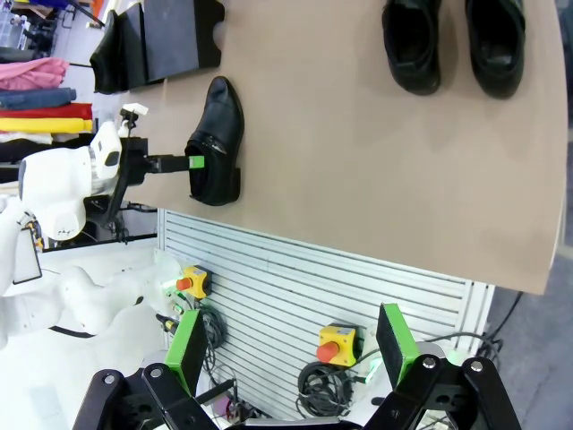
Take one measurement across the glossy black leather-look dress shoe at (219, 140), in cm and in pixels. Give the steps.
Real span ≈ 10.1 cm
Opposite edges: (189, 139), (240, 142)
Apparent span = √((240 - 189)² + (142 - 139)²) = 51 px
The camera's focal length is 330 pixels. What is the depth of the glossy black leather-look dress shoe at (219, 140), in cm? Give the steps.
Distance from the camera = focal length · real span / apparent span = 330 · 10.1 / 51 = 65.4 cm
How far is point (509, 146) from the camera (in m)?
0.369
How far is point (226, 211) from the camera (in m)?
0.702
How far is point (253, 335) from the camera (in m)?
0.892
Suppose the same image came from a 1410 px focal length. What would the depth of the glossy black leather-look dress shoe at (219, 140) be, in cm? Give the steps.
Distance from the camera = focal length · real span / apparent span = 1410 · 10.1 / 51 = 279.2 cm
